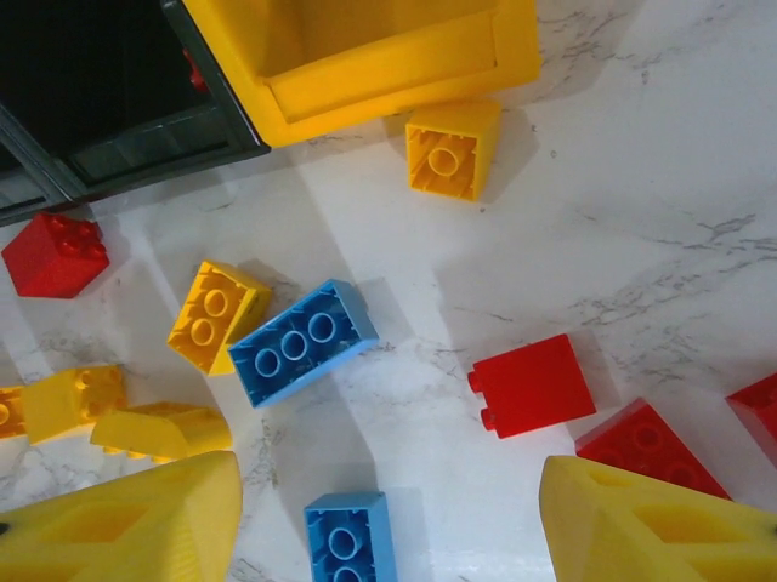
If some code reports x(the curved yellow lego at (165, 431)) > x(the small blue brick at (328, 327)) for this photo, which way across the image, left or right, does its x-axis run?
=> Left.
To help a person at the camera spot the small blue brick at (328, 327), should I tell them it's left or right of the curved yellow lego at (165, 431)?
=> Right.
